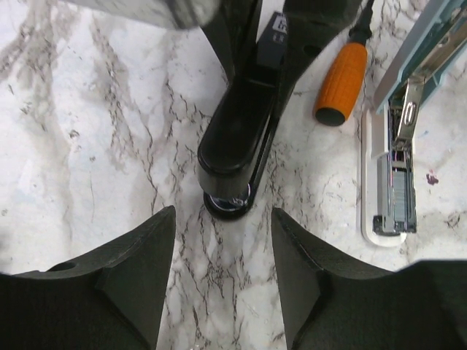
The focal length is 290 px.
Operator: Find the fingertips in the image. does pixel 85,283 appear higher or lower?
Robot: lower
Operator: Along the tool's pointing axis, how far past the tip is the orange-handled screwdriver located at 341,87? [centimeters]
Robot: approx. 9.7cm
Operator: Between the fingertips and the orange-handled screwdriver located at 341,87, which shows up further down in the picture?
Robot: the fingertips
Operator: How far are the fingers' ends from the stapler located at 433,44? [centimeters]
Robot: approx. 15.3cm
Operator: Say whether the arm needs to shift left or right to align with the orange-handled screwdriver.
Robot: right
